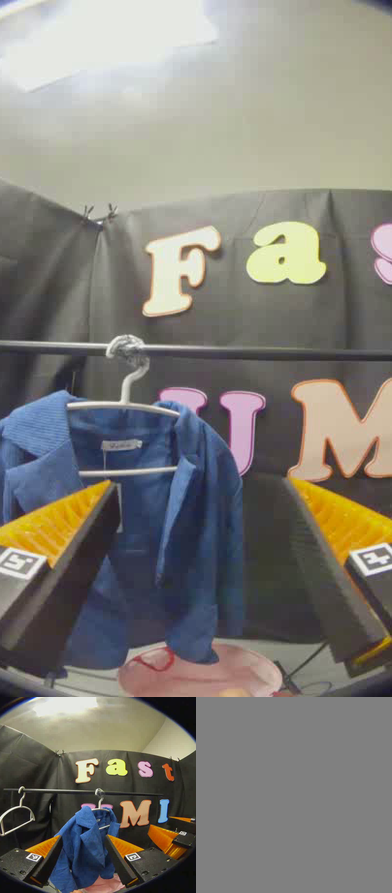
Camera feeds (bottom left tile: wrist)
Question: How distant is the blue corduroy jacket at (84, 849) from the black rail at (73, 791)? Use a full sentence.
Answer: The estimated distance from the blue corduroy jacket at (84, 849) to the black rail at (73, 791) is 9.0 inches.

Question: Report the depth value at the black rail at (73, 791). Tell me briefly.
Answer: The black rail at (73, 791) sits 12.3 inches from the camera.

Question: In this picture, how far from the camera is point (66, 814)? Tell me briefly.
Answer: The camera is separated from point (66, 814) by 32.9 inches.

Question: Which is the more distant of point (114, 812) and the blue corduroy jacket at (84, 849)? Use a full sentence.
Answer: Between point (114, 812) and the blue corduroy jacket at (84, 849), the one lying at greater depth is point (114, 812).

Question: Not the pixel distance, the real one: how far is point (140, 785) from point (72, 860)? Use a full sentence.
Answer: In the real scene, point (140, 785) and point (72, 860) are separated by 32.7 inches, point to point.

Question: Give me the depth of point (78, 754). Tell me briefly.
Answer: Measured from the camera, point (78, 754) is 38.9 inches away.

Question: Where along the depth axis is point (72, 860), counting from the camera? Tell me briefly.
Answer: Measured from the camera, point (72, 860) is 7.2 inches away.

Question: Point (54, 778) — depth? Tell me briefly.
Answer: Looking through the camera, point (54, 778) is about 35.7 inches away.

